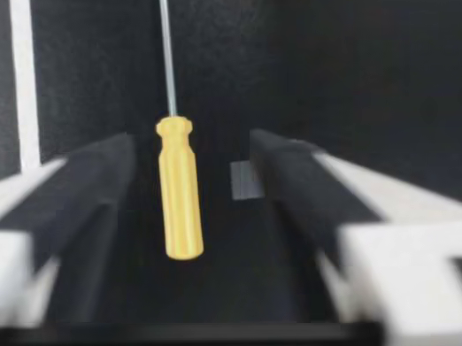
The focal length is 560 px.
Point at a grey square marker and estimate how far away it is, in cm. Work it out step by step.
Position in the image: (244, 180)
Edge pixels: (243, 160), (247, 199)
Span in the image = √((247 − 243)² + (199 − 160)²) = 39 px
Physical span ≈ 2.0 cm
Depth = focal length × physical span / span in the image = 560 × 2.0 / 39 = 28.7 cm
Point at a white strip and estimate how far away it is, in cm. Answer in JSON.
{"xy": [19, 42], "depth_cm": 28.0}
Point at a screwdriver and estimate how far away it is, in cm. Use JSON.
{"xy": [175, 126], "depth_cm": 27.3}
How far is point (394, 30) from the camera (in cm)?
29.5
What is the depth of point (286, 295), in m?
0.28
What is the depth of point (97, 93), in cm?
28.0
